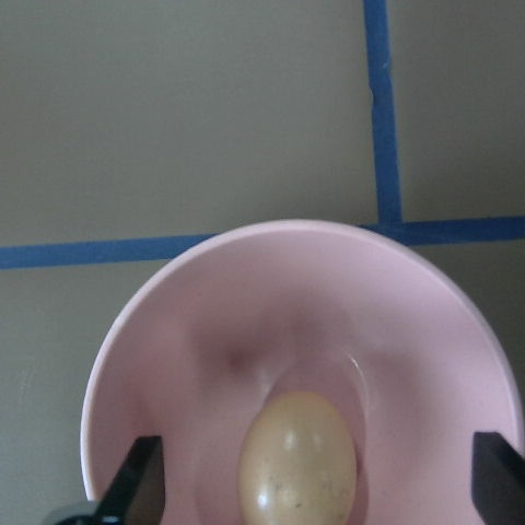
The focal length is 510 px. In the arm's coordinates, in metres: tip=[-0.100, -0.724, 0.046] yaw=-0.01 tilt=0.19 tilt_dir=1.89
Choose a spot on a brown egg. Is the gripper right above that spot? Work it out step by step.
Brown egg: pixel (296, 469)
Where the gripper would land: (312, 430)
Offset right in the image ≈ -0.006 m
Offset up in the image ≈ -0.012 m
Image right, in the arm's axes = (cos(yaw), sin(yaw)) = (cos(-0.01), sin(-0.01)) = (1.000, -0.010)
Image up, in the arm's axes = (-sin(yaw), cos(yaw)) = (0.010, 1.000)
Move = offset right · image right + offset up · image up = -0.006 · (1.000, -0.010) + (-0.012) · (0.010, 1.000) = (-0.006, -0.012) m
Goal = tip + move = (-0.100, -0.724) + (-0.006, -0.012) = (-0.106, -0.736) m
Length of the move = √((-0.006)² + (-0.012)²) = 0.013 m
Lined up (within 0.02 m)? 0.013 < 0.02, so yes
